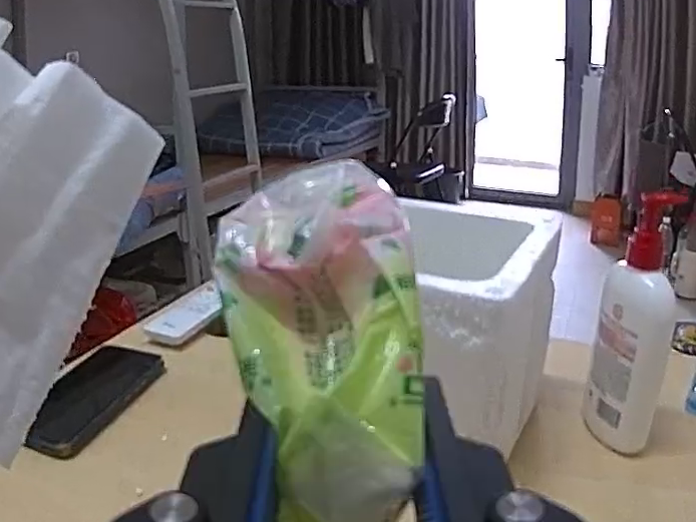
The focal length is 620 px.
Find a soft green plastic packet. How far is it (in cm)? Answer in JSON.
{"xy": [312, 259], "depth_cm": 11.6}
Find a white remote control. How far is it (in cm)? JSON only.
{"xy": [195, 310], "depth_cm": 64.9}
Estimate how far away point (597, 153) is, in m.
3.44
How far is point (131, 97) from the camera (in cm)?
311.3
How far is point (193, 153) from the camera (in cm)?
189.2
